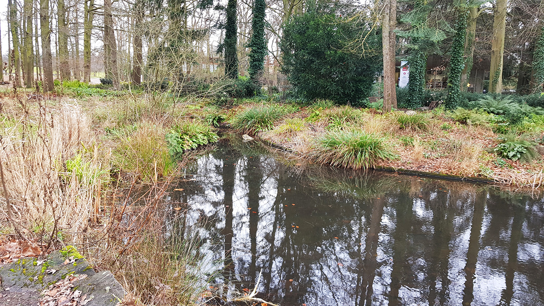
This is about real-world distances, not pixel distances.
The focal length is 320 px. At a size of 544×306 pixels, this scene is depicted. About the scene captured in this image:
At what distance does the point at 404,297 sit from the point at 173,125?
26.0ft

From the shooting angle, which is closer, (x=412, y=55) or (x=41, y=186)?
(x=41, y=186)

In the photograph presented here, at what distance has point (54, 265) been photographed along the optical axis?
2.18 metres

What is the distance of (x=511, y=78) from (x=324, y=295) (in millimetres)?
28655

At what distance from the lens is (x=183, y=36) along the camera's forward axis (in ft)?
44.5

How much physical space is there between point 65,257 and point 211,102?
12.3 meters

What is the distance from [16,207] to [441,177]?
7707 millimetres

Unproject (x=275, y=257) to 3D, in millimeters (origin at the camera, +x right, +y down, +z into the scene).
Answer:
(41, 1251, 3824)

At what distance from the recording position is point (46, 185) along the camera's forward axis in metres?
2.85

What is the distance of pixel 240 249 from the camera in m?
3.96

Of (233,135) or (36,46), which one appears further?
(233,135)

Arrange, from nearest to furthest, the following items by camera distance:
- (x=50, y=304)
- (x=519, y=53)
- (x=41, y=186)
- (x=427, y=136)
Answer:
(x=50, y=304) → (x=41, y=186) → (x=427, y=136) → (x=519, y=53)

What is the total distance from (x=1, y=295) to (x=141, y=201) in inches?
122

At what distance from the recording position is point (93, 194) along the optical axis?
3.69 metres

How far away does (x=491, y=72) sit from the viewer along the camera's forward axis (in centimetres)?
1778

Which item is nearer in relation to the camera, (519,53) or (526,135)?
(526,135)

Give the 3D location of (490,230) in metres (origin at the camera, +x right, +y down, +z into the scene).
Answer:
(3.22, 1.14, 4.69)

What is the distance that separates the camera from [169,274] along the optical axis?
266 centimetres

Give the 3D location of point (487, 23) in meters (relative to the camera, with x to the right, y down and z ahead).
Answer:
(12.83, -7.72, 18.97)

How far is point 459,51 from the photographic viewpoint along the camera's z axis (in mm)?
14039

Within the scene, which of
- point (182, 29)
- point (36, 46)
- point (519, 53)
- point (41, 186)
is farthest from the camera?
point (519, 53)

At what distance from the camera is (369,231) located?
459 centimetres

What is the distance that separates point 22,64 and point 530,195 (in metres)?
8.32
